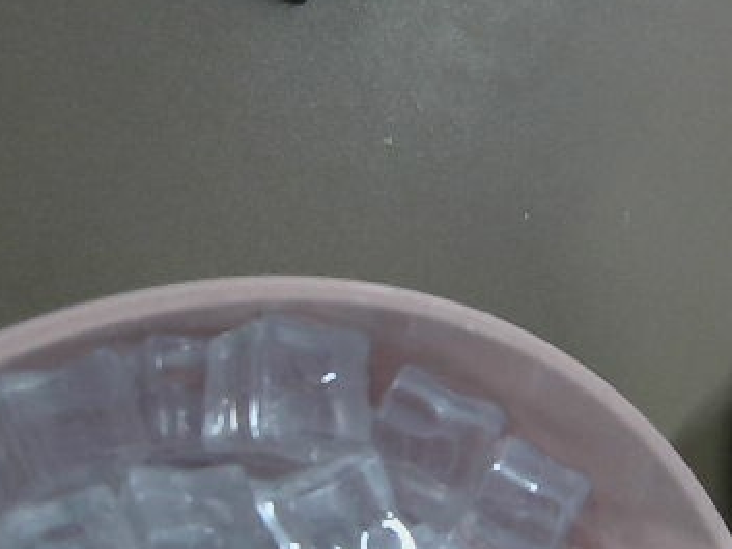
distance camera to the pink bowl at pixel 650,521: 7.4in
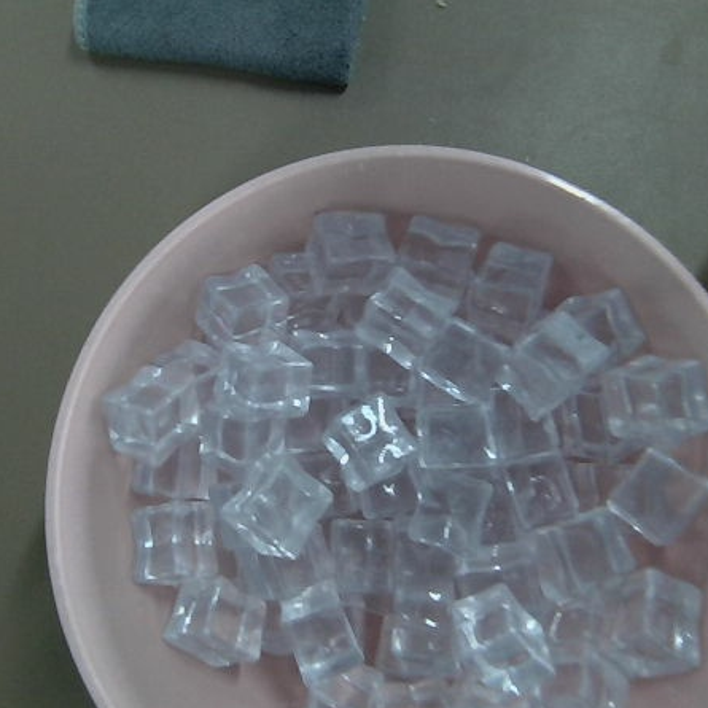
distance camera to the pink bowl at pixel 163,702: 8.3in
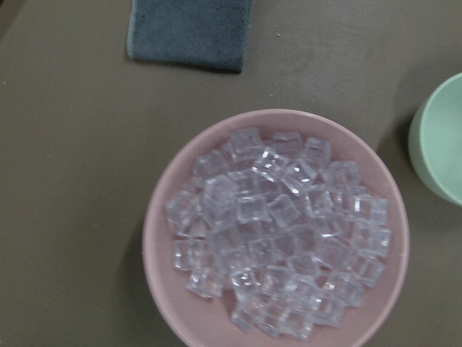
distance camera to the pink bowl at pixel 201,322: 10.7in
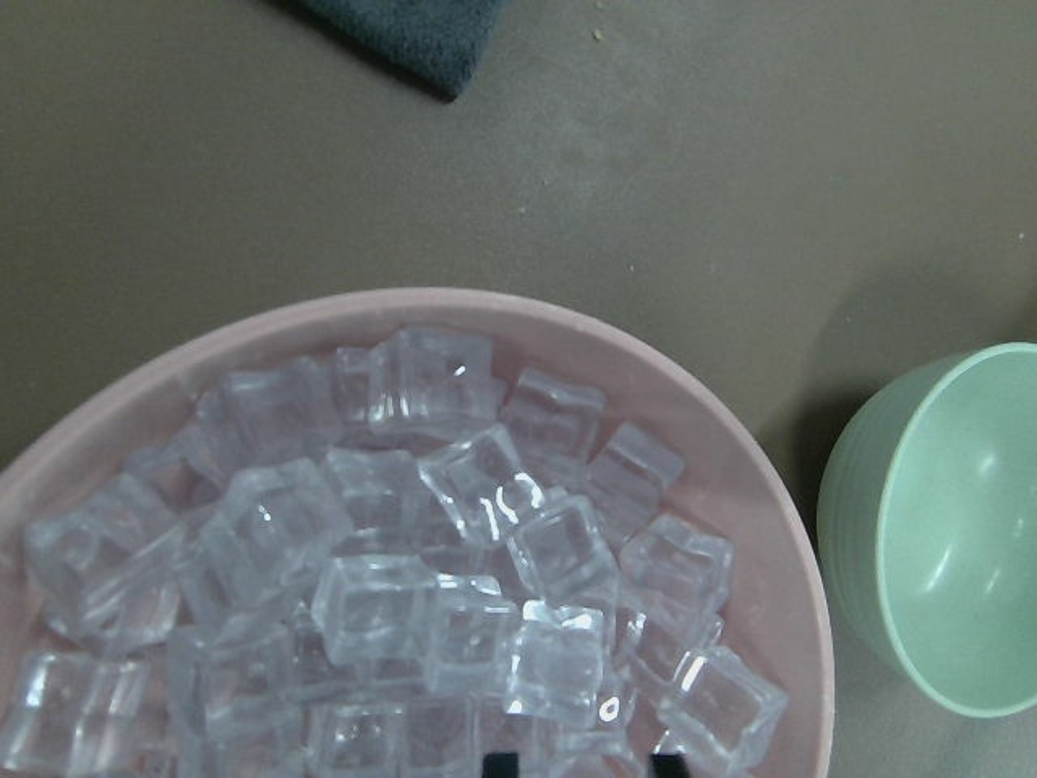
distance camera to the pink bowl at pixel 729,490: 7.5in
